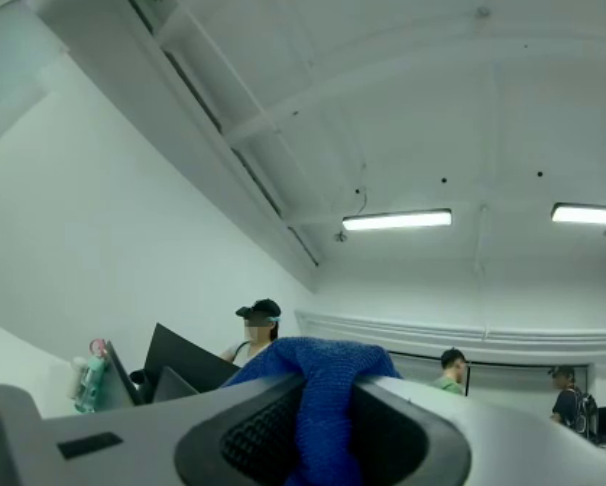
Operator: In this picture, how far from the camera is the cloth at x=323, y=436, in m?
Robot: Somewhere near 0.08m.
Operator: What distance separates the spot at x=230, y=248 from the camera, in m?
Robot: 2.54m or so.
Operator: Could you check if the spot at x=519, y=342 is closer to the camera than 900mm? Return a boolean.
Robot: False
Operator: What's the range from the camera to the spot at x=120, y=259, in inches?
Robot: 61in from the camera.
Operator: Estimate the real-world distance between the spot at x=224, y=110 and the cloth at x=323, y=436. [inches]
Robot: They're about 124in apart.
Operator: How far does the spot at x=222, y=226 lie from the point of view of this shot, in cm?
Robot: The camera is 248cm from the spot at x=222, y=226.
